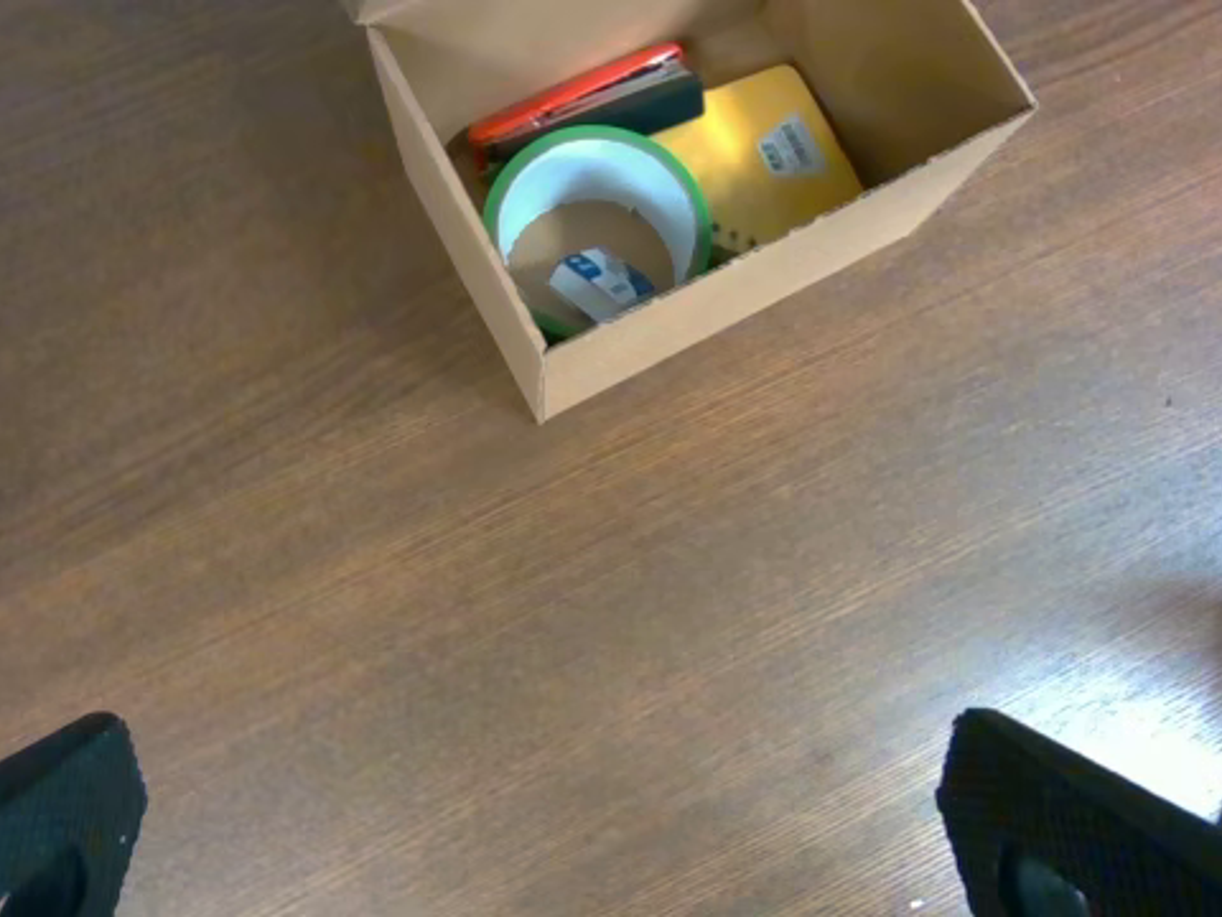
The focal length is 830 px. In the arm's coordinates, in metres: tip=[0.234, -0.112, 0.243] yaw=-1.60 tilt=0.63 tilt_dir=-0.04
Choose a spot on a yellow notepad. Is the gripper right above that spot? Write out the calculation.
Yellow notepad: pixel (762, 154)
Where the gripper would land: (544, 648)
Offset right in the image: about 0.093 m
Offset up in the image: about 0.212 m
Image right, in the arm's axes = (cos(yaw), sin(yaw)) = (cos(-1.60), sin(-1.60)) = (-0.029, -1.000)
Image up, in the arm's axes = (-sin(yaw), cos(yaw)) = (1.000, -0.029)
Move = offset right * image right + offset up * image up = 0.093 * (-0.029, -1.000) + 0.212 * (1.000, -0.029) = (0.209, -0.099) m
Goal = tip + move = (0.234, -0.112) + (0.209, -0.099) = (0.443, -0.211) m
Length of the move = sqrt(0.209^2 + (-0.099)^2) = 0.231 m
Lined up (within 0.02 m)? 0.231 >= 0.02, so no
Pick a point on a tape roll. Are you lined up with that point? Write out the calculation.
Tape roll: pixel (586, 164)
Where the gripper would land: (544, 648)
Offset right in the image: about 0.015 m
Offset up in the image: about 0.199 m
Image right, in the arm's axes = (cos(yaw), sin(yaw)) = (cos(-1.60), sin(-1.60)) = (-0.029, -1.000)
Image up, in the arm's axes = (-sin(yaw), cos(yaw)) = (1.000, -0.029)
Move = offset right * image right + offset up * image up = 0.015 * (-0.029, -1.000) + 0.199 * (1.000, -0.029) = (0.199, -0.021) m
Goal = tip + move = (0.234, -0.112) + (0.199, -0.021) = (0.433, -0.133) m
Length of the move = sqrt(0.199^2 + (-0.021)^2) = 0.200 m
Lined up (within 0.02 m)? 0.200 >= 0.02, so no
